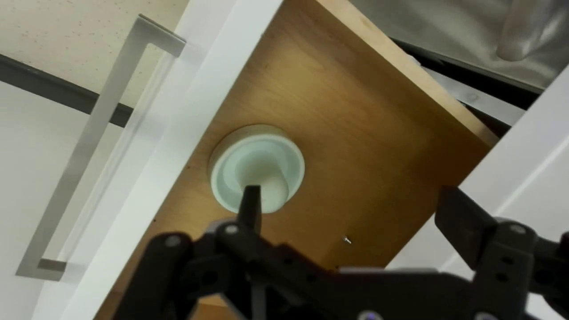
Input: How far does the spot at column 26, row 13 lie from the point of view of this shot? Round it.
Output: 83 cm
Input: Distance between the spot at column 438, row 222 and the blunt white peg located at column 274, row 190 please
Round it.
Output: 18 cm
Input: Depth of the blunt white peg located at column 274, row 190 from the viewer? Round it.
Output: 32 cm
Input: Between the spot at column 438, row 222 and the spot at column 61, row 308, which is at greater depth?
Output: The spot at column 61, row 308
Input: Next, the distance between the spot at column 26, row 13 and the spot at column 61, row 308. Round it.
Output: 92 cm
Input: From where the camera stands, is the spot at column 338, row 246 or the spot at column 439, row 91 closer?
Output: The spot at column 439, row 91
